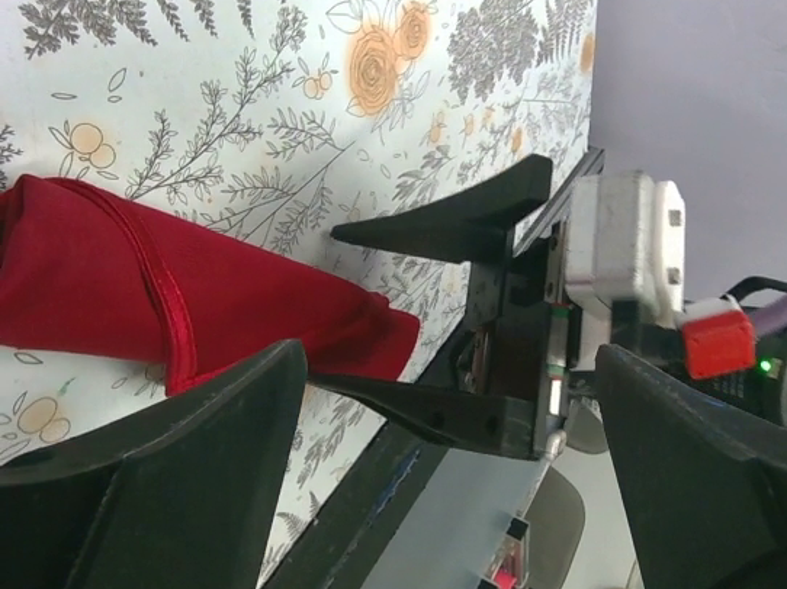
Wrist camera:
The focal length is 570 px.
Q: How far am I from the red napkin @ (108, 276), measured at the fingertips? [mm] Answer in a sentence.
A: I'd put it at 104mm.
